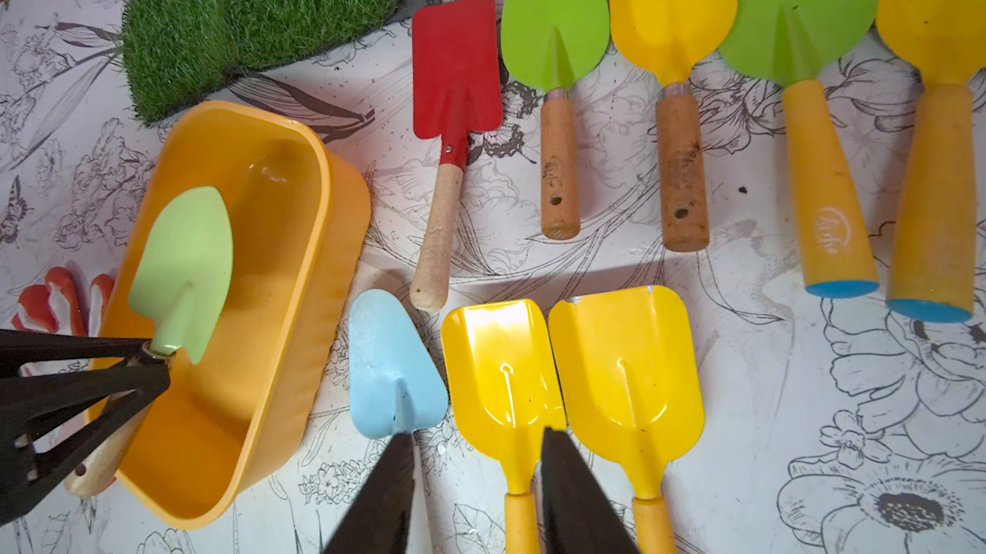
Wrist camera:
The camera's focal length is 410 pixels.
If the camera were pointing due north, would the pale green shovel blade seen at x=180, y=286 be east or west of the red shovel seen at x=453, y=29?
west
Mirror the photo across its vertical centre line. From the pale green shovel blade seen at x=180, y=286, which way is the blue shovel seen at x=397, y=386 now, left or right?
left
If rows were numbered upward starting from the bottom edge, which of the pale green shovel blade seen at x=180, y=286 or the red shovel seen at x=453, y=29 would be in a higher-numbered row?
the red shovel
